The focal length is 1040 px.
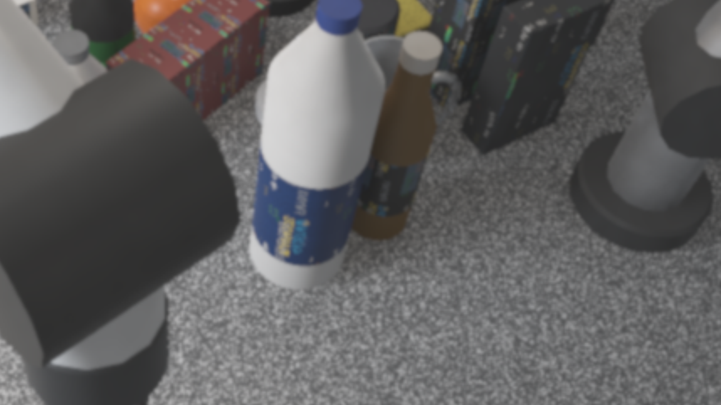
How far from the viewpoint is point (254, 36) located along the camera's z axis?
3.367ft

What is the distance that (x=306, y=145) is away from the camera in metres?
0.779

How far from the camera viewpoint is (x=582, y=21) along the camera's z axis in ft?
3.174

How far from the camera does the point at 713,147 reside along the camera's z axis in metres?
0.912

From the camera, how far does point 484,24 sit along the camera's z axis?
3.301 ft

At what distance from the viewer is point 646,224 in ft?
3.288

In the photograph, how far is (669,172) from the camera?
0.965m

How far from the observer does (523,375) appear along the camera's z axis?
0.931 meters

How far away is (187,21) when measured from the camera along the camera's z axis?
38.61 inches
